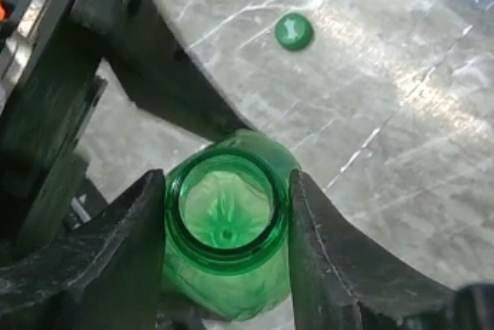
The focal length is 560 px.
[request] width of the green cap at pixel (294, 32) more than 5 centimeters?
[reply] No.
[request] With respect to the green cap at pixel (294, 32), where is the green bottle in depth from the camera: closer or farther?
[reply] Closer.
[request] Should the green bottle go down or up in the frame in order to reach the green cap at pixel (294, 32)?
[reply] Up.
